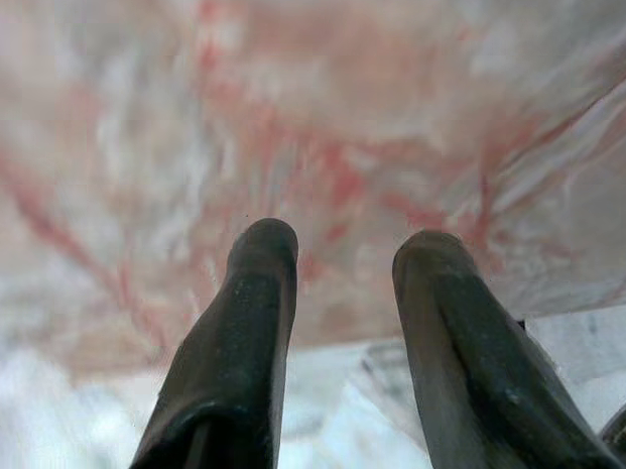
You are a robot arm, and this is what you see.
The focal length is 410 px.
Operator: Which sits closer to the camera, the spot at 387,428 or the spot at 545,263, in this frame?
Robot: spot at 545,263
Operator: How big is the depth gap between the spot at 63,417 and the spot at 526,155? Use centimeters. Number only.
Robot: 49.9
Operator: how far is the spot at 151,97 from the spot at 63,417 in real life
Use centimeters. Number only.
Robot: 82.6
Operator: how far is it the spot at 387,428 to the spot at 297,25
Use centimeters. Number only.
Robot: 73.1
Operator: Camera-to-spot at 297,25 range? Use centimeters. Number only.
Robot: 20.0
